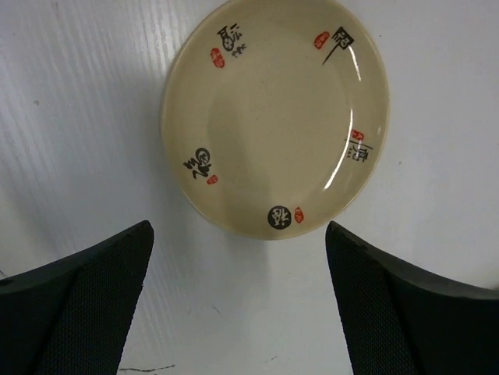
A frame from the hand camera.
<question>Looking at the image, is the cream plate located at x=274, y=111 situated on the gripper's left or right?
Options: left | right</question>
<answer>right</answer>
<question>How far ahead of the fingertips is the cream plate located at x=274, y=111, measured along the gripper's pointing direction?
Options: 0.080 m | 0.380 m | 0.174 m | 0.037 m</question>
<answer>0.080 m</answer>
